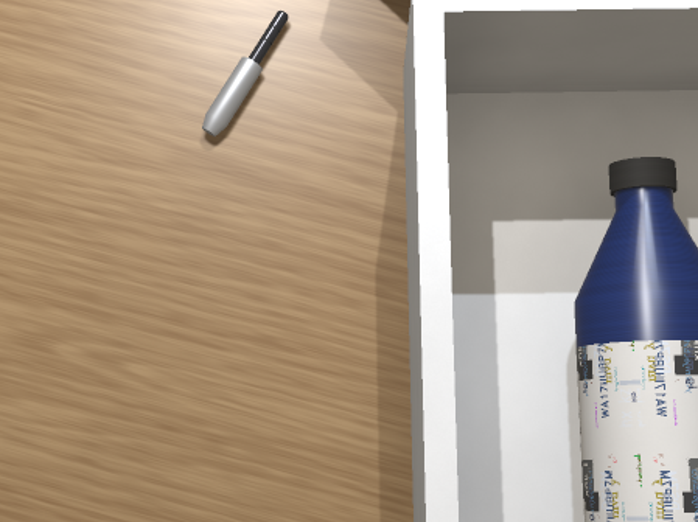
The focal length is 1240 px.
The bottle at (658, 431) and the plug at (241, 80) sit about 253 mm from each other.
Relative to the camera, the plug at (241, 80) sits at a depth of 595 mm.
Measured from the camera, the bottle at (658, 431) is 511 mm away.
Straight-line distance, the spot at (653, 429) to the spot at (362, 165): 188 mm.
